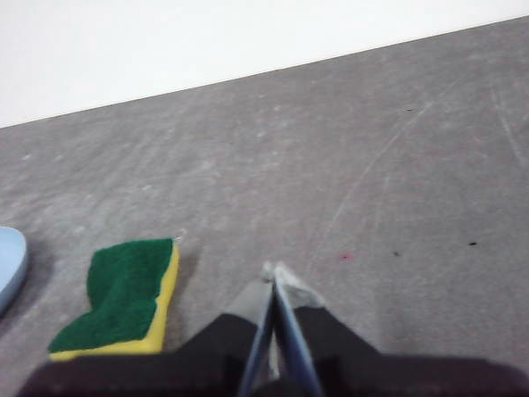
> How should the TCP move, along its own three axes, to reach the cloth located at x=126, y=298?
You'd move 10.1 centimetres to the left, 9.1 centimetres down and 11.7 centimetres forward.
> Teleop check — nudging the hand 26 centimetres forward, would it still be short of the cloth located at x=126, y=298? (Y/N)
N
